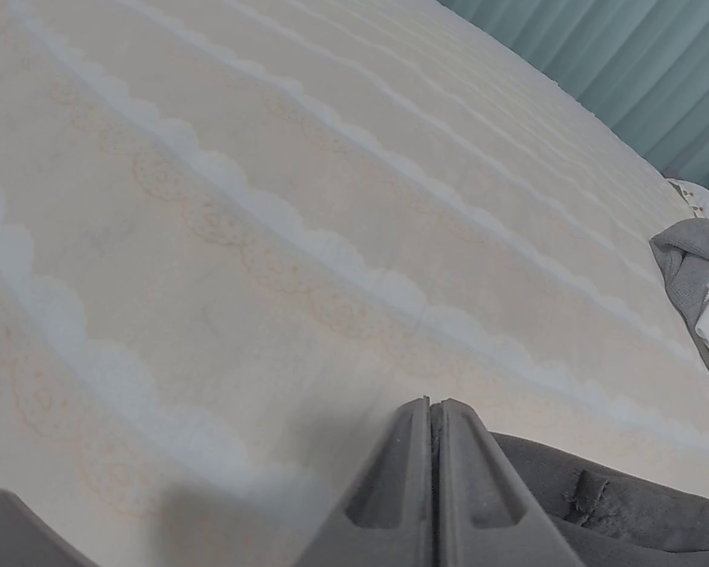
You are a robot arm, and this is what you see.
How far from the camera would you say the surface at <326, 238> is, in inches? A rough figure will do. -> 5 in
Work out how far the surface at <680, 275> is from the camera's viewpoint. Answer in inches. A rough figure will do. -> 8 in
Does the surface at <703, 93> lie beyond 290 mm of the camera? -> Yes
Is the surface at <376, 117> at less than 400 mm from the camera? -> Yes
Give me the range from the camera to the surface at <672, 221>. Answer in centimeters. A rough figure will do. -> 40 cm
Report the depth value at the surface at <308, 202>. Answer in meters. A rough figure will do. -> 0.13 m
